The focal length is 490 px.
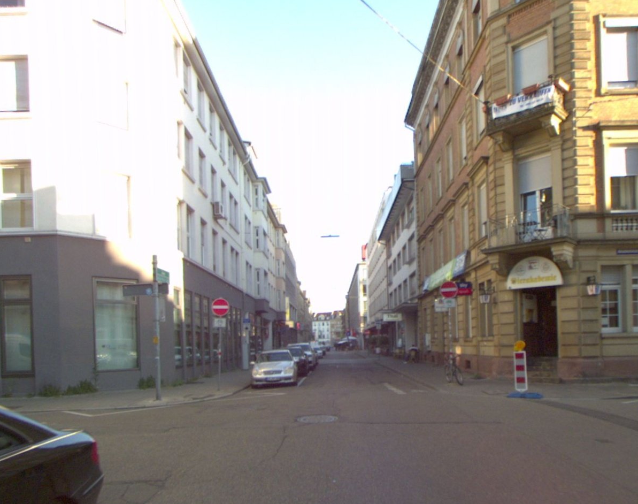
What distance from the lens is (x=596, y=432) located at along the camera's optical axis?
7883 millimetres

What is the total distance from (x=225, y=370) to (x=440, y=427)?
19484mm

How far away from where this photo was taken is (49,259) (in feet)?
51.5

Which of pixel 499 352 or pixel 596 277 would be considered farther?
pixel 499 352

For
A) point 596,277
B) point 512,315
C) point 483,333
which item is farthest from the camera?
point 483,333

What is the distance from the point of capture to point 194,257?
2215 cm

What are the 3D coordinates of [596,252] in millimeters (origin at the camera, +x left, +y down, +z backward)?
(-8609, 43, -15095)

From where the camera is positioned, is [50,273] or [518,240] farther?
[518,240]

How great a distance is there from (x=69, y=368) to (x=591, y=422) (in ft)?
48.1

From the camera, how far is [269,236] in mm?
48179

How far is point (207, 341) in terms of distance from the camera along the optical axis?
2368cm

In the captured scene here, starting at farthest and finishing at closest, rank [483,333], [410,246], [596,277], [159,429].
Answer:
[410,246]
[483,333]
[596,277]
[159,429]

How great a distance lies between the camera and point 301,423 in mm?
9193

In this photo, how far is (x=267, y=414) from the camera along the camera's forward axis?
10555 millimetres

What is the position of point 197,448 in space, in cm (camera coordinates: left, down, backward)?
(194, 312, -738)

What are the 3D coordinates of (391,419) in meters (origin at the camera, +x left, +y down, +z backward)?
(-1.47, 3.36, -9.32)

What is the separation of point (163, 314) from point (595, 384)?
13376 millimetres

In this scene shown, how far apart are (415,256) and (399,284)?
8176mm

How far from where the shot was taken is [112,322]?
16.9m

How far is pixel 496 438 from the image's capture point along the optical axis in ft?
24.6

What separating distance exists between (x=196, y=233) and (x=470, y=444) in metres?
17.7

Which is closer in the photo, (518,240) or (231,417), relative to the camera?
(231,417)

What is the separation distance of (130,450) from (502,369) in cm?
1290
